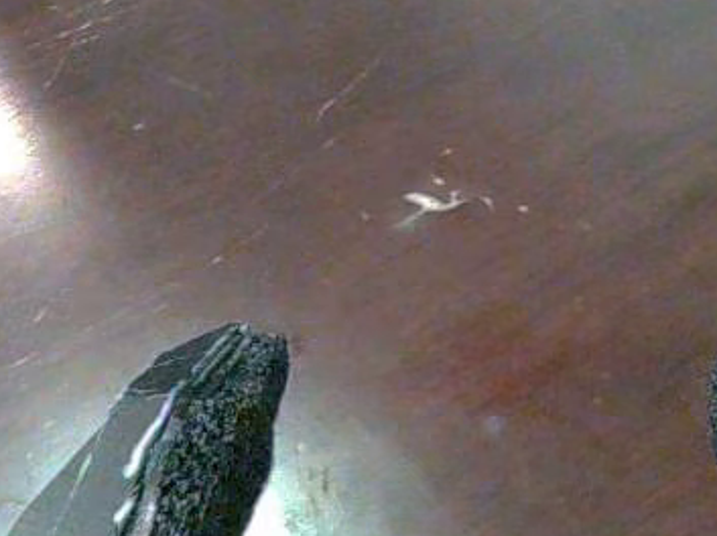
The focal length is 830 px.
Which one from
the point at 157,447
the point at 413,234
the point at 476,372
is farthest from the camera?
the point at 413,234

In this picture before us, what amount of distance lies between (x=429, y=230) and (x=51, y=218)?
0.113 meters

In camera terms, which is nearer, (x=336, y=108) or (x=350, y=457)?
(x=350, y=457)

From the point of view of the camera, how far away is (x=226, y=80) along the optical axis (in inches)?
11.07

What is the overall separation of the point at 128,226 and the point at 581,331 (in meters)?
0.133

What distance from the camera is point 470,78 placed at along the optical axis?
0.267 metres

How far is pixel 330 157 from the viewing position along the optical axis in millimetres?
253

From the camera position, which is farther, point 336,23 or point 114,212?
point 336,23

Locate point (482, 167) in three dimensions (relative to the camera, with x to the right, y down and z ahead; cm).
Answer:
(3.7, -3.0, 24.3)

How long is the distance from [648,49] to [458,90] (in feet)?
0.212

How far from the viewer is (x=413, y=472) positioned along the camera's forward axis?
19.0cm

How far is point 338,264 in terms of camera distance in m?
0.229

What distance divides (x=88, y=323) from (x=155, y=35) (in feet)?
0.405

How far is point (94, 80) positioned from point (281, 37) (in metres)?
0.066

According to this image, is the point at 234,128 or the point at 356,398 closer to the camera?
the point at 356,398

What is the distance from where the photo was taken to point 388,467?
191 mm

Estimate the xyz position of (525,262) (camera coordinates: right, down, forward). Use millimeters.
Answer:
(45, -2, 220)

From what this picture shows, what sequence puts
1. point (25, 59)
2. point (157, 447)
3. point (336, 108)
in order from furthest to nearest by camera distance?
point (25, 59), point (336, 108), point (157, 447)

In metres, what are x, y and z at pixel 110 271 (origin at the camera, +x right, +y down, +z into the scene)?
(-0.069, 0.001, 0.237)

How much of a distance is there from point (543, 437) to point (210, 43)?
184 millimetres

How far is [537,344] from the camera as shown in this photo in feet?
0.673

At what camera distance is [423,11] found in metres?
0.290

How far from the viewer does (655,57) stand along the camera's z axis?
0.856 ft
